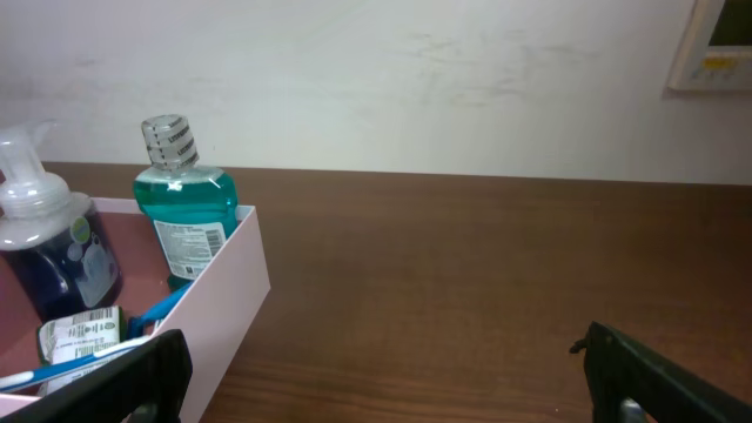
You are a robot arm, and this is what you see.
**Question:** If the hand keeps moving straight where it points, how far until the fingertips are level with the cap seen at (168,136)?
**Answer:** 191 millimetres

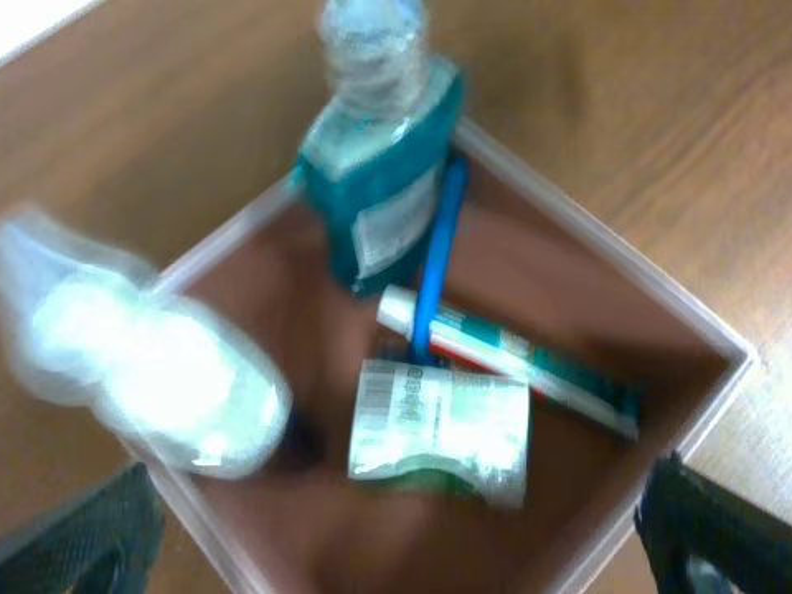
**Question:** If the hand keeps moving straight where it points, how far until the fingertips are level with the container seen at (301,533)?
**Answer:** 116 millimetres

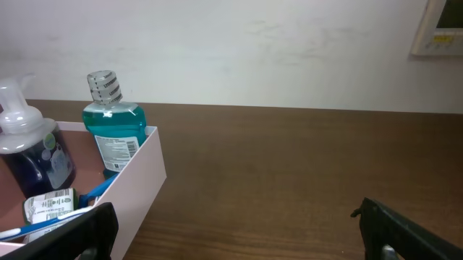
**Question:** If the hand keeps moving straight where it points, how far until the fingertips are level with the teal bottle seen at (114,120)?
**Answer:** 187 millimetres

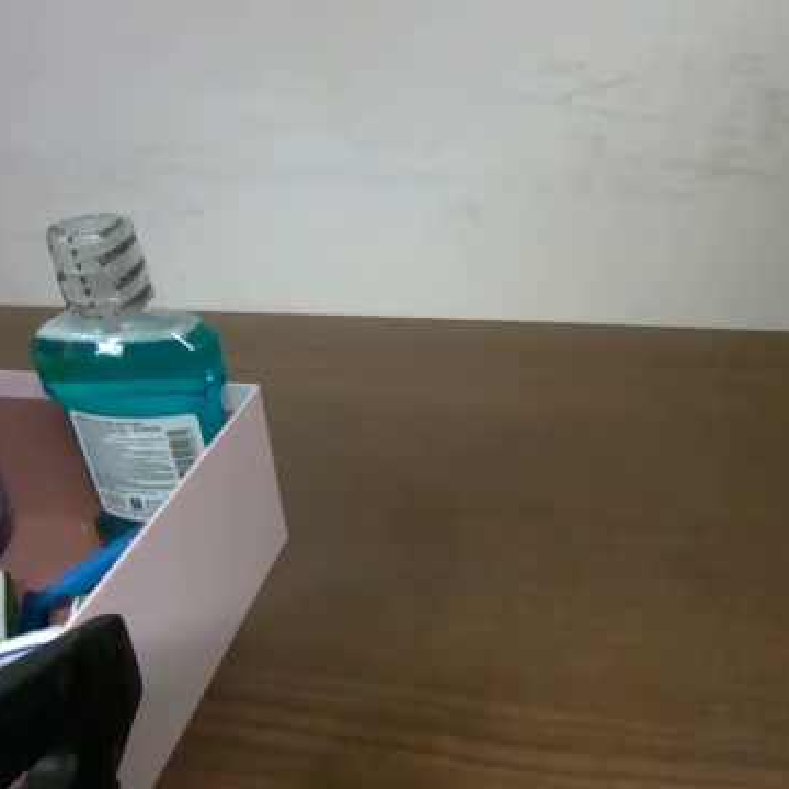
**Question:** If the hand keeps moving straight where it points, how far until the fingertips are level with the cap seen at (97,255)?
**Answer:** 191 millimetres

